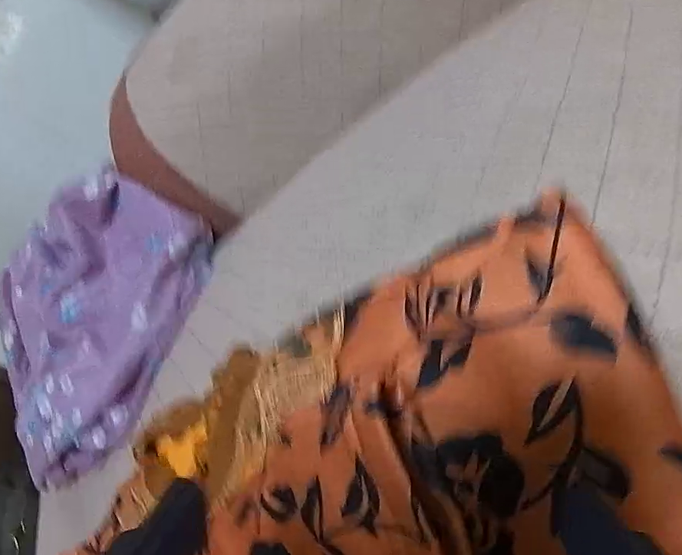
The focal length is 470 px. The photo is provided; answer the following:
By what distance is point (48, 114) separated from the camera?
0.676 metres

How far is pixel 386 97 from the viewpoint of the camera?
1.309 feet

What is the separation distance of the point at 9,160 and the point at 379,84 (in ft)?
2.426

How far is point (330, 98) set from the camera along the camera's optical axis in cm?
40.6

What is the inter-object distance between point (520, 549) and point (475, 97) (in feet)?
0.849

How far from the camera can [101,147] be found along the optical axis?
73.7 centimetres

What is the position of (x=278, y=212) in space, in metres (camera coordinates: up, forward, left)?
(0.058, 0.411, 0.054)

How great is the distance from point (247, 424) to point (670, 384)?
7.97 inches

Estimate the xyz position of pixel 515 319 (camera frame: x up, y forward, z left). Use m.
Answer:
(-0.014, 0.157, -0.061)

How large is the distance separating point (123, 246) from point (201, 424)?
293mm

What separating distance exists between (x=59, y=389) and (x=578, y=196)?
513 millimetres

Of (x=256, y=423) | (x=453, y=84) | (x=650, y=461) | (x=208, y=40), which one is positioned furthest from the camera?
(x=208, y=40)

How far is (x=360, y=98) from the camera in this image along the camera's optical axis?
1.323ft

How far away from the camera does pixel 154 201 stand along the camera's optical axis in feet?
1.546

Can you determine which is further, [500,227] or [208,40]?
[208,40]

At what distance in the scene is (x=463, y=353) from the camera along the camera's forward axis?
0.167m

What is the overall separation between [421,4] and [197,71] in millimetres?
214

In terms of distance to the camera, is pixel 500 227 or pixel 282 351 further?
pixel 282 351

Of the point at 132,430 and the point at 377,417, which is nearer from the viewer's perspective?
the point at 377,417

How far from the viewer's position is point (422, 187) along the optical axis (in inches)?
10.60

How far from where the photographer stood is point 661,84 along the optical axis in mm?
175

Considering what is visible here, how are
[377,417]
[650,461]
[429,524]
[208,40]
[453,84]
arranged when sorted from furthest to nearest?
[208,40], [453,84], [377,417], [429,524], [650,461]

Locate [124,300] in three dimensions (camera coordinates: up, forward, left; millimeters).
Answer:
(-18, 461, 228)
